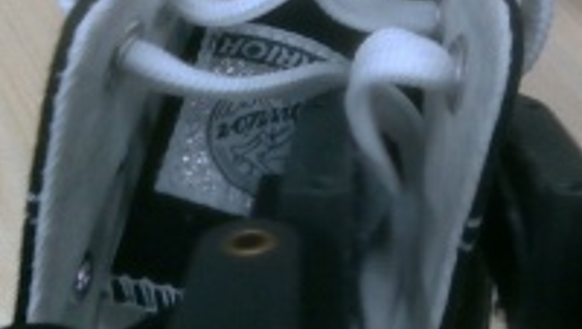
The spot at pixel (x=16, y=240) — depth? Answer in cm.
16.3 cm
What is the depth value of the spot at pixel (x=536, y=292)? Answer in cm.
7.1 cm
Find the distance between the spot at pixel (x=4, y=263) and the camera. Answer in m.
0.161 m
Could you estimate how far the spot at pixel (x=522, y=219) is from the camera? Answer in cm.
7.4 cm
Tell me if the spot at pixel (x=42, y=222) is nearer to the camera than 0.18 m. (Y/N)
Y
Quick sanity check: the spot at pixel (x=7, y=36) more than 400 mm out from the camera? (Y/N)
N
